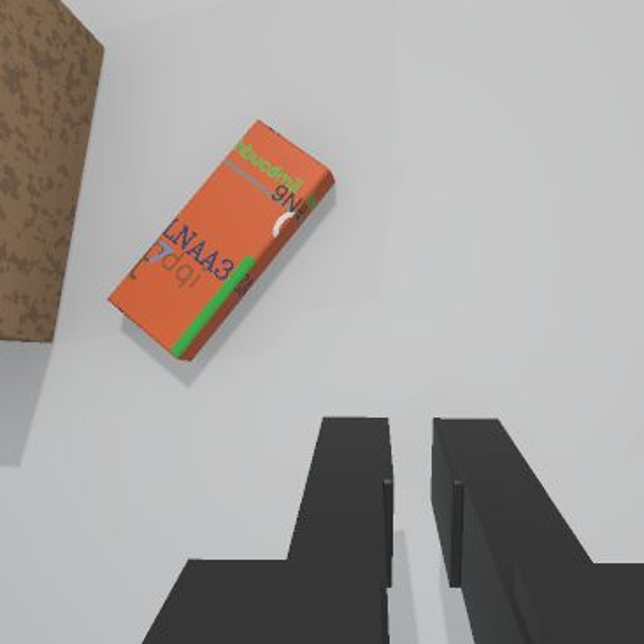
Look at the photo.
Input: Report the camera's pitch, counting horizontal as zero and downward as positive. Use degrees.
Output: 76
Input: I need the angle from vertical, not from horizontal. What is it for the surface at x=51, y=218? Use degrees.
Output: 0
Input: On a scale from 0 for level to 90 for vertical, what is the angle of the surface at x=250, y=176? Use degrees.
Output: 0
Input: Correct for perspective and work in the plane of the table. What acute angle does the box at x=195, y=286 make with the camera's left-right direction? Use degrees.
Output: 51
